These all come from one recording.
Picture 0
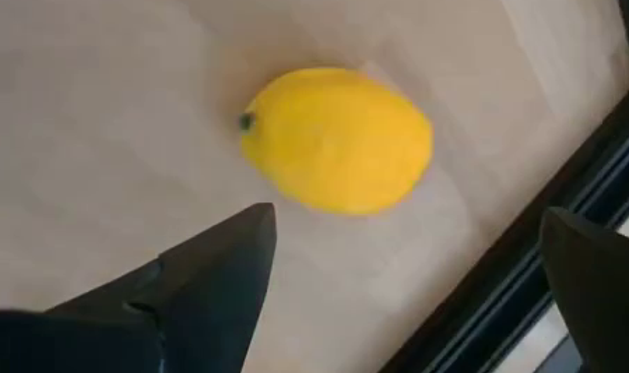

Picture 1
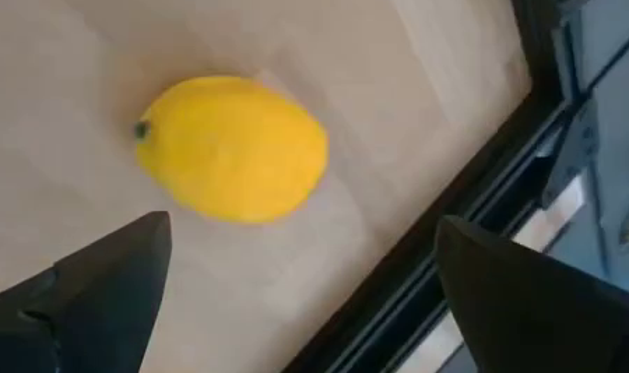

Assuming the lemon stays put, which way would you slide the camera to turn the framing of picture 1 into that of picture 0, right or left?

left

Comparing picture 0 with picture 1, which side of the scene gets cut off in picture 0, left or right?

right

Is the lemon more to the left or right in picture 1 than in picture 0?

left

